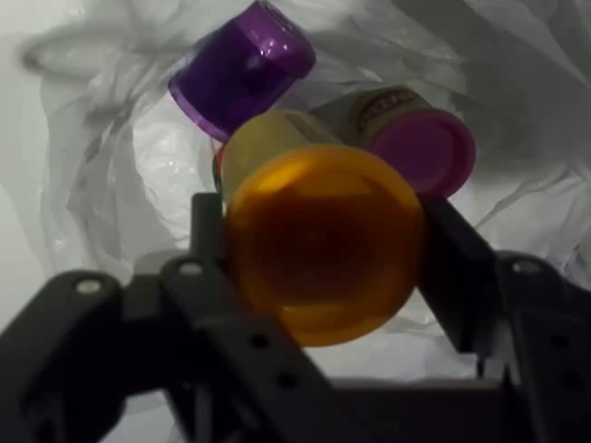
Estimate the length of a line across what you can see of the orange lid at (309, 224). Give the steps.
True size ~ 4.7 cm
Edges: (253, 173), (400, 307)
Size in pixels = sqrt((400 - 253)**2 + (307 - 173)**2) = 199 px
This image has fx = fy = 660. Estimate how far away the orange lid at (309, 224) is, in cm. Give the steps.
Distance = focal length * true size / size in pixels = 660 * 4.7 / 199 = 15.6 cm
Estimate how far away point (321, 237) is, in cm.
15.3
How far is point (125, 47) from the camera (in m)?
0.30
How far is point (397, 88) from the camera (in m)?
0.34
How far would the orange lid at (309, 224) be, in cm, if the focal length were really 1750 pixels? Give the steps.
Distance = focal length * true size / size in pixels = 1750 * 4.7 / 199 = 41.3 cm
